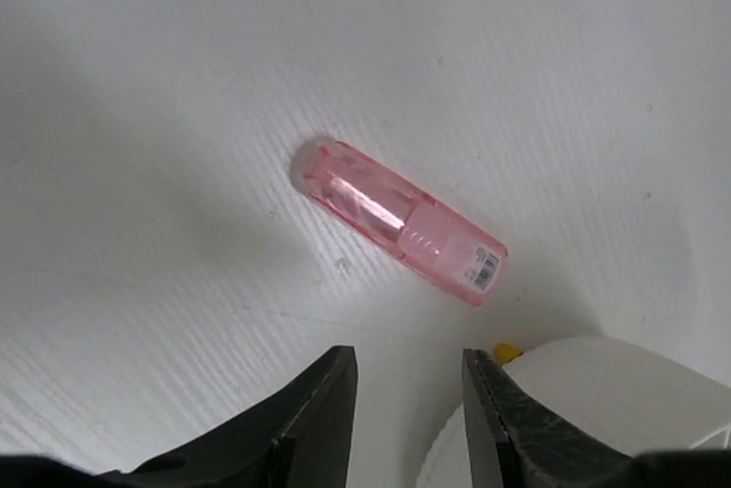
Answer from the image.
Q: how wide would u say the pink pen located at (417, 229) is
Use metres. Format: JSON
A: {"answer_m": 0.024}
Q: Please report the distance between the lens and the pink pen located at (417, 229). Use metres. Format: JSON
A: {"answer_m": 0.197}
